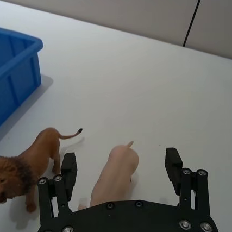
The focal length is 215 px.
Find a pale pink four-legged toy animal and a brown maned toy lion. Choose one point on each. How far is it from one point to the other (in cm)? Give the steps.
Pale pink four-legged toy animal: at (116, 175), depth ≈ 18.4 cm
Brown maned toy lion: at (29, 164), depth ≈ 17.6 cm
Difference in the image plane ≈ 7.3 cm
Depth difference = 18.4 − 17.6 = 0.8 cm
Distance = √(difference in the image plane² + depth difference²) = √(7.3² + 0.8²) = 7.3 cm
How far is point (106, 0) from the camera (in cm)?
48.6
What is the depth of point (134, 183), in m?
0.231
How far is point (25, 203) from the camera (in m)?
0.196
